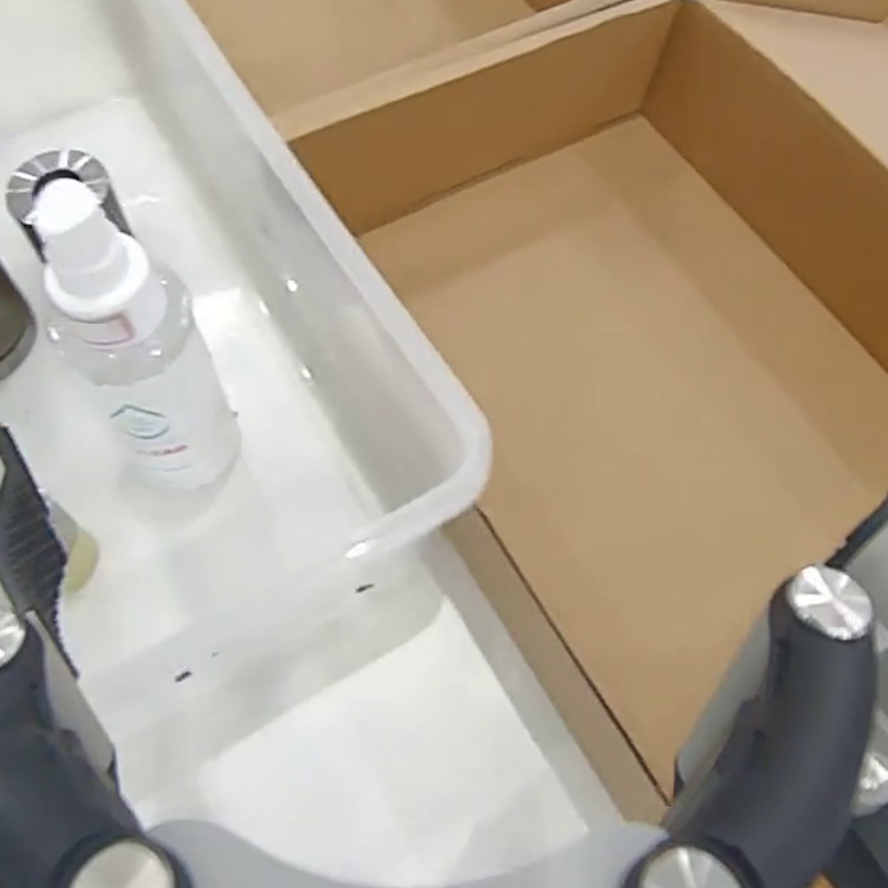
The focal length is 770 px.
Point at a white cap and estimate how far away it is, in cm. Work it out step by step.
Pixel: (101, 276)
Opposite edges: (33, 205), (149, 331)
Span in pixels = √((149 − 33)² + (331 − 205)²) = 171 px
Physical span ≈ 4.1 cm
Depth = focal length × physical span / span in pixels = 770 × 4.1 / 171 = 18.5 cm
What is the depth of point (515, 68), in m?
0.319
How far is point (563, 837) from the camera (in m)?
0.245
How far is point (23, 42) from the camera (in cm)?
33.5
